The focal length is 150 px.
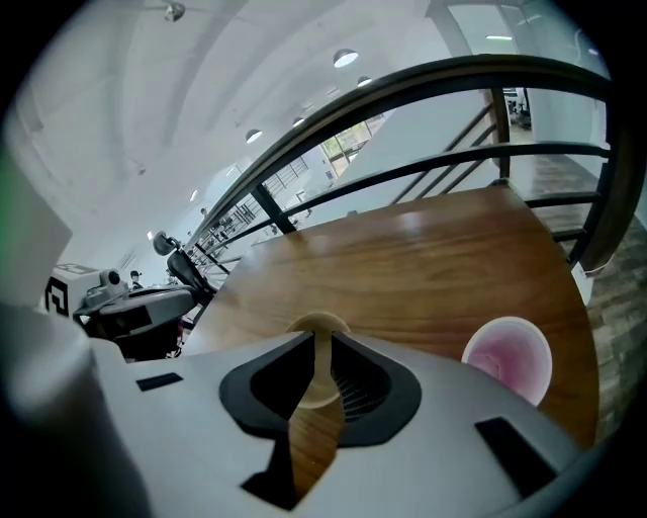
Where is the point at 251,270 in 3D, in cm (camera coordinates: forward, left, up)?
(56.5, 27.4, -4.7)

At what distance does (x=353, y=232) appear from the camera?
38.6cm

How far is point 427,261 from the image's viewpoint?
0.224 meters

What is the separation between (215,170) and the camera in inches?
167.50

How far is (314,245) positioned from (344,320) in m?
0.254

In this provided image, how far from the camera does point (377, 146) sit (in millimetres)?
1415

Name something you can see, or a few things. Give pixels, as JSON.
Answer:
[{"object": "pink bowl", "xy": [509, 357]}]

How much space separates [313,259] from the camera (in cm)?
39.6

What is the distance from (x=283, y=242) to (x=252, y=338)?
36.8 centimetres

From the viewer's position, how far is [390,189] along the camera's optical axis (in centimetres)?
171.4

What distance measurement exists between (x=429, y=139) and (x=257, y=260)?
190.6cm

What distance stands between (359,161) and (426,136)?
0.787 meters

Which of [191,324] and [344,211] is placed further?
[344,211]

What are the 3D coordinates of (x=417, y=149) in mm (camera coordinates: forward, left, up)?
(1255, -1001, 1150)

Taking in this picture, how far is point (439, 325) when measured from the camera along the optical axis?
0.513ft

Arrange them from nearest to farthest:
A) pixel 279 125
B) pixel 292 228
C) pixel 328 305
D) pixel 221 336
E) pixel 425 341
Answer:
pixel 425 341 → pixel 328 305 → pixel 221 336 → pixel 292 228 → pixel 279 125

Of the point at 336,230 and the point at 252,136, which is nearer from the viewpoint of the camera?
the point at 336,230

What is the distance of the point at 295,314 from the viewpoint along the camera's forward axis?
299mm
